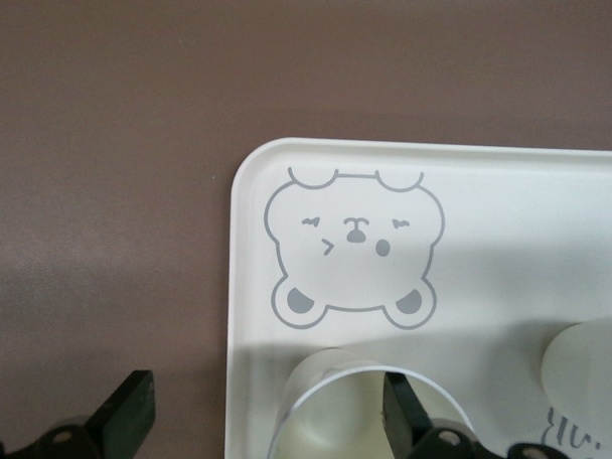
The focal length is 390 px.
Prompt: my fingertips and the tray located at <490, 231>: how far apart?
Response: approximately 15.7 cm

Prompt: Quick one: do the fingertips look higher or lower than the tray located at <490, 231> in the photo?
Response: lower

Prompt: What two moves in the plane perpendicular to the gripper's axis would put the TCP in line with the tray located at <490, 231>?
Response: 12.6 cm right, 6.5 cm up

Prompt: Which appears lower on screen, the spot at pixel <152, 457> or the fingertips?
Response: the spot at pixel <152, 457>

